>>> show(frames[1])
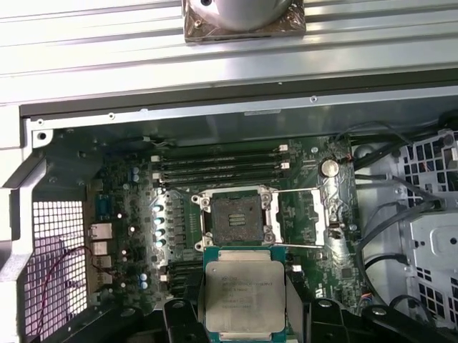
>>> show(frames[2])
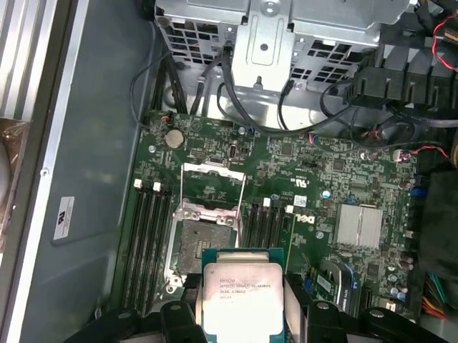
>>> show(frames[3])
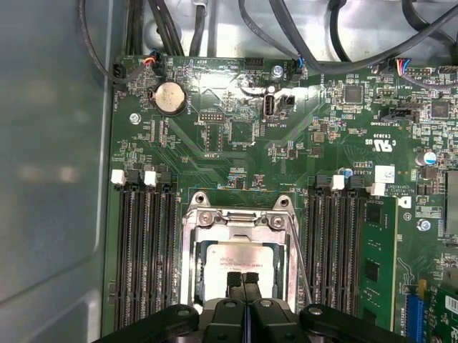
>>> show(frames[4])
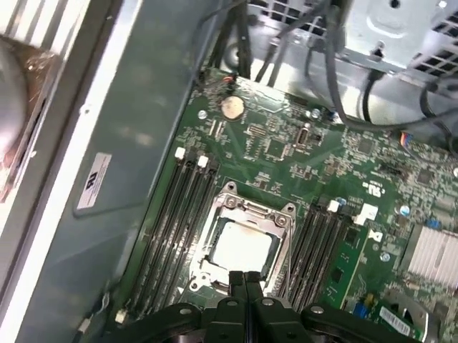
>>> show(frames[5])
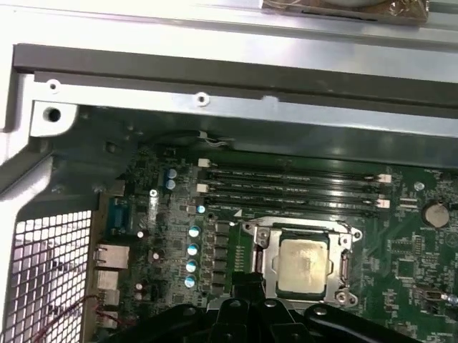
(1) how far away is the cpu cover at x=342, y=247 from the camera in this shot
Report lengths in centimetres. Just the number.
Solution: 23.7
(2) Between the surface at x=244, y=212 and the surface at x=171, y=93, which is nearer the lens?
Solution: surface at x=171, y=93
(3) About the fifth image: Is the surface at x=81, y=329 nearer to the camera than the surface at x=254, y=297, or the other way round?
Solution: surface at x=254, y=297
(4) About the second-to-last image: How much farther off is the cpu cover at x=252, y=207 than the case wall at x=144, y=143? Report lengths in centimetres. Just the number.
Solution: 5.0
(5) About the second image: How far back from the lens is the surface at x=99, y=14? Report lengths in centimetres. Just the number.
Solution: 19.3
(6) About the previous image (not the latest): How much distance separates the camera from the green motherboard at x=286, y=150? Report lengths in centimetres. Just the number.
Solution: 25.2
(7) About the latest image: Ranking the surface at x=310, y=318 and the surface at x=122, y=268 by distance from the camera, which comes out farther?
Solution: surface at x=122, y=268
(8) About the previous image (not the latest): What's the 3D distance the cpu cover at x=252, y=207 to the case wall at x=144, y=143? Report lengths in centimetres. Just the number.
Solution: 10.6
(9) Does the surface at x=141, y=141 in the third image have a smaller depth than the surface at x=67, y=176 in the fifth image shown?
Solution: no
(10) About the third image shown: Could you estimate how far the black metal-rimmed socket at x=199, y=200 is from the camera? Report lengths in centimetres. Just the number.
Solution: 18.9
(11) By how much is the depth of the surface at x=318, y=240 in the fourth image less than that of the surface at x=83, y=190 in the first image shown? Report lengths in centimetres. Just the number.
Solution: 5.8
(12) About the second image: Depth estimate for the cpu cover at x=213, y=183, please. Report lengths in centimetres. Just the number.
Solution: 30.9
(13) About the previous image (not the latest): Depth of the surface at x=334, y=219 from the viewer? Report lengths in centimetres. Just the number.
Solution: 24.4
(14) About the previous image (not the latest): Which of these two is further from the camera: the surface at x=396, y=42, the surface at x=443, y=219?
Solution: surface at x=443, y=219
